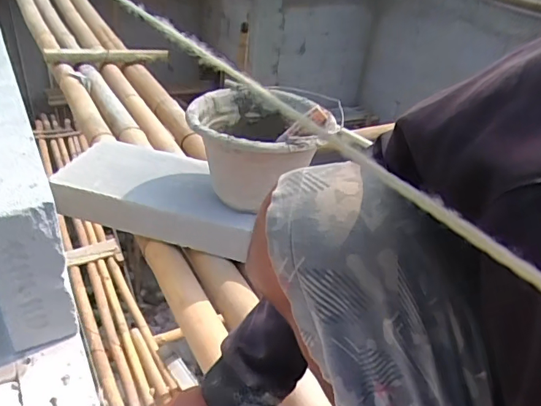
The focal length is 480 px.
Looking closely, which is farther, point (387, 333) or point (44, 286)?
point (44, 286)

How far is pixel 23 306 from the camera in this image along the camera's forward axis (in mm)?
535

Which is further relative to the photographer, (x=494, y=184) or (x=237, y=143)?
(x=237, y=143)

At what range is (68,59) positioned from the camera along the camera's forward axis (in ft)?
5.094

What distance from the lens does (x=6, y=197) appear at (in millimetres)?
481

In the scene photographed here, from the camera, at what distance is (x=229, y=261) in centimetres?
85.2

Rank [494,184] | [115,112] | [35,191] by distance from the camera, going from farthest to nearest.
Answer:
[115,112], [35,191], [494,184]

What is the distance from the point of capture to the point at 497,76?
0.234 meters

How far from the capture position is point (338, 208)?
0.261 meters

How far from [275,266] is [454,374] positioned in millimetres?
119

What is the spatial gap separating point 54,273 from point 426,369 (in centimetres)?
41.7

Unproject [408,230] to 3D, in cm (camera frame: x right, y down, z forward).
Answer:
(7.7, 1.6, 26.6)

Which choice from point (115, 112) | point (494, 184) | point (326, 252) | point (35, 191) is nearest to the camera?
point (494, 184)

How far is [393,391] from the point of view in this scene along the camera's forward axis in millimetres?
281

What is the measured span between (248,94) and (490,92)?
2.336 feet

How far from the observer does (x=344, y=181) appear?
27.6 centimetres

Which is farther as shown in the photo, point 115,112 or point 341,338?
point 115,112

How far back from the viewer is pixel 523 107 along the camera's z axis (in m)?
0.201

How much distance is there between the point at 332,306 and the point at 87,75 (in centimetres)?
145.2

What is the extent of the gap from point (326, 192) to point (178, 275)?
1.916 ft

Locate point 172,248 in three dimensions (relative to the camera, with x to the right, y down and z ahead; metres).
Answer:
(-0.177, 0.082, 0.860)

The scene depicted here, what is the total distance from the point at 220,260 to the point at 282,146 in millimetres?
251

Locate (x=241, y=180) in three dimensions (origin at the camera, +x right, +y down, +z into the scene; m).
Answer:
(-0.047, -0.037, 0.789)
